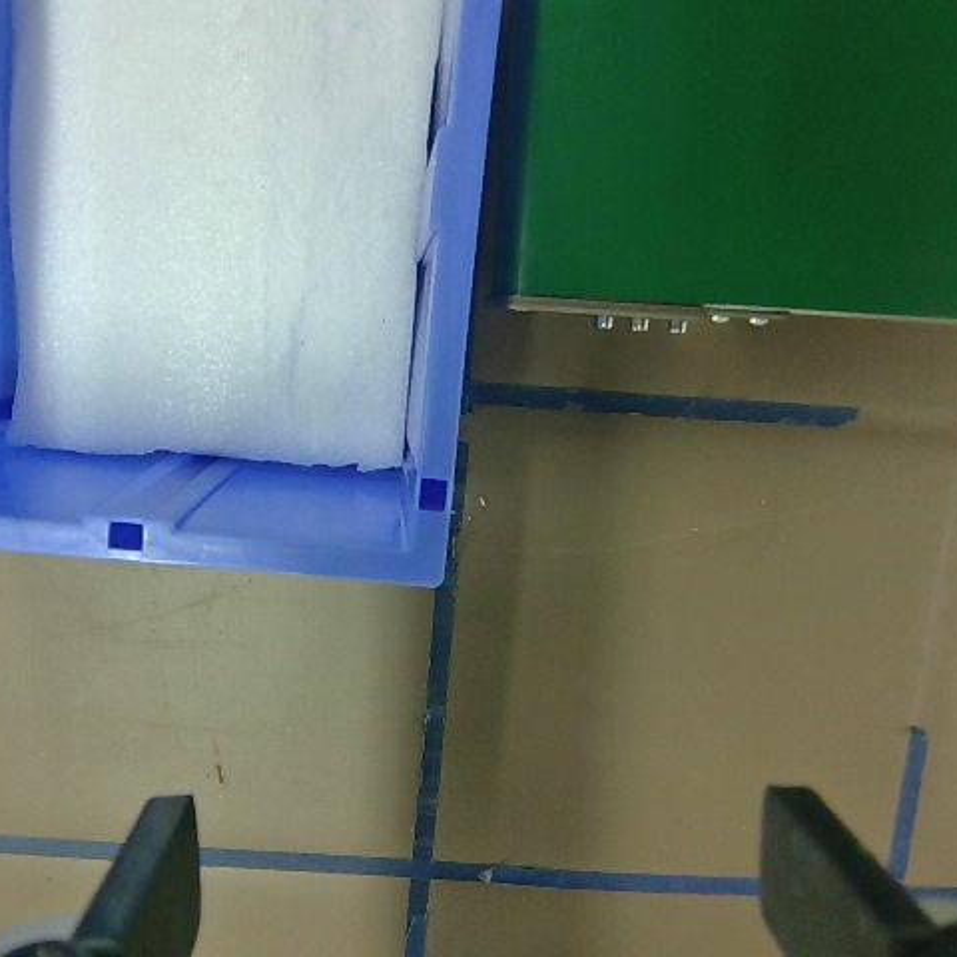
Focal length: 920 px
i need the depth for the foam at <220, 158>
Tell me briefly. The foam at <220, 158> sits 14.8 in from the camera.
Say the move that gets the fingers lined up with the foam at <220, 158>. Answer in a sentence. The lateral and vertical move bringing the gripper in line with the foam at <220, 158> is 3.4 in left and 6.4 in up.
